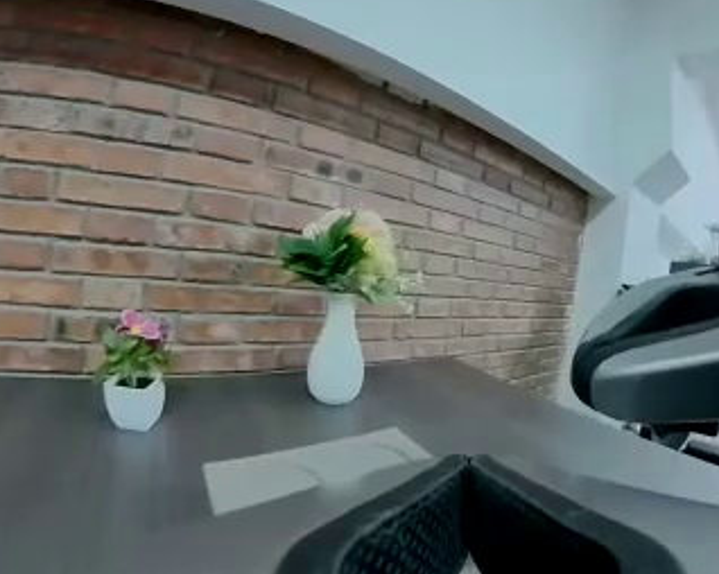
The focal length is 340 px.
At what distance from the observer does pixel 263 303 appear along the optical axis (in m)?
0.727

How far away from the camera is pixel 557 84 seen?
0.861 meters

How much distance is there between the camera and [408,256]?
2.863ft

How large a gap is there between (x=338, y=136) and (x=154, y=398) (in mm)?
609

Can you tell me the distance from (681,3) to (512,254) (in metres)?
1.542

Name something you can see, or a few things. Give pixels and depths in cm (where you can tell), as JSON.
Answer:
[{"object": "flat pale sheet", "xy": [313, 473], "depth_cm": 34.5}, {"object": "small white pot", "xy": [134, 401]}, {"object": "brick wall", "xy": [1, 188]}]

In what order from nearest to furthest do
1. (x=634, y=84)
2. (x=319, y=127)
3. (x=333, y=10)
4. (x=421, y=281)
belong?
(x=333, y=10) → (x=319, y=127) → (x=421, y=281) → (x=634, y=84)

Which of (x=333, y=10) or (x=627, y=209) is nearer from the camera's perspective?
(x=333, y=10)

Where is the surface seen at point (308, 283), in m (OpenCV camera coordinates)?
(-0.112, -0.007, 0.766)

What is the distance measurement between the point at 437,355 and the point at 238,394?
0.562m

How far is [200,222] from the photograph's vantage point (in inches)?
25.65

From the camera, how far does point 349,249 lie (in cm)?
56.9

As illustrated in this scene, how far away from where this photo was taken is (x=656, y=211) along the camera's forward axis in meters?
1.233

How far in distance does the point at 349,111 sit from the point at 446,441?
0.707 m

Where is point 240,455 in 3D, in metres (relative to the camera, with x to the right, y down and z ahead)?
(-0.167, 0.222, 0.442)

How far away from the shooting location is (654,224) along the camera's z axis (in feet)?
4.012

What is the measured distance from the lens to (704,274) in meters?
0.116

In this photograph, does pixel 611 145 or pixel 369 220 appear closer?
pixel 369 220
